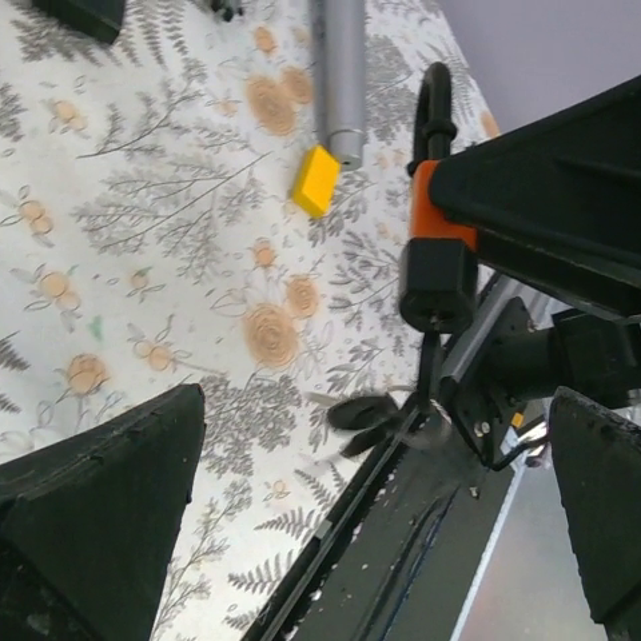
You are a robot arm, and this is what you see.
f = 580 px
**Distance from the end of the fingers to the small wooden block at pixel column 315, row 183, please.**
28.9 centimeters

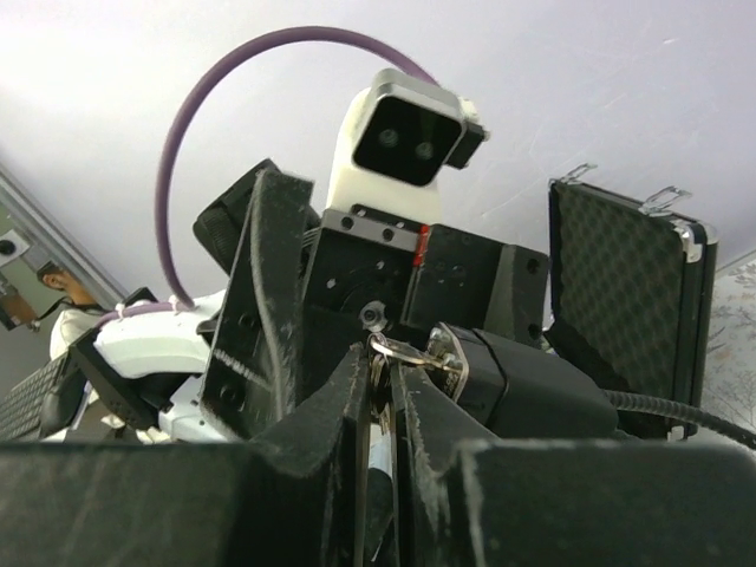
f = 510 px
**Distance from the end of the fingers to the black case at pixel column 633, row 253, please.**
43.1 centimeters

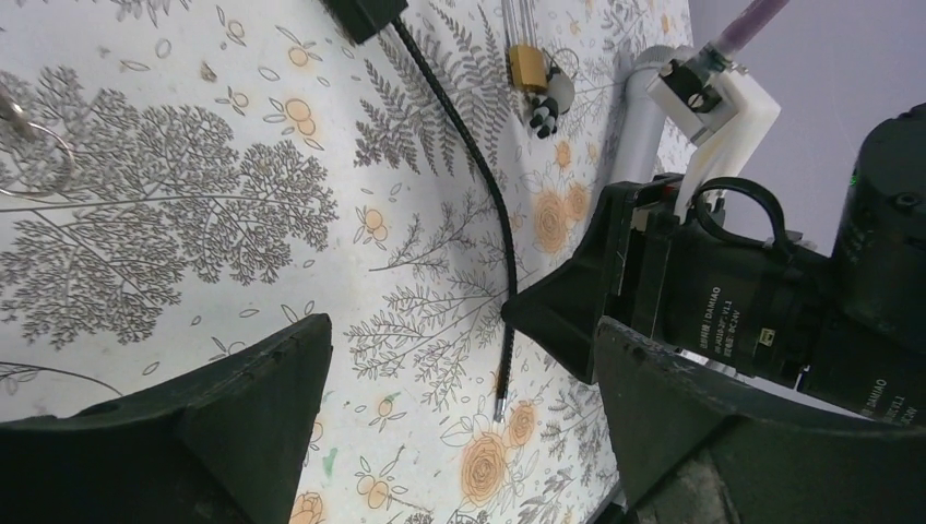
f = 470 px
**Distance from the end of the fingers to the grey microphone, please.**
32.3 centimeters

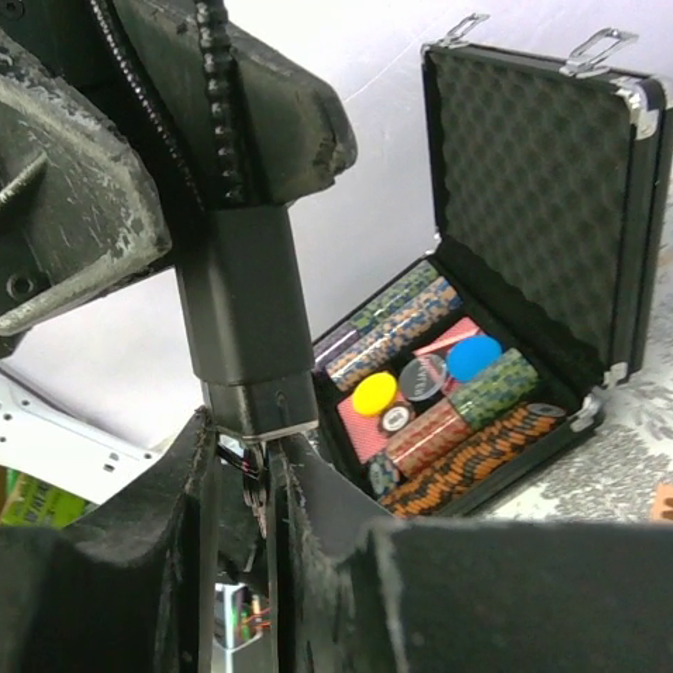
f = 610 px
**Distance from the end of the fingers to the black case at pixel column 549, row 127, please.**
38.6 centimeters

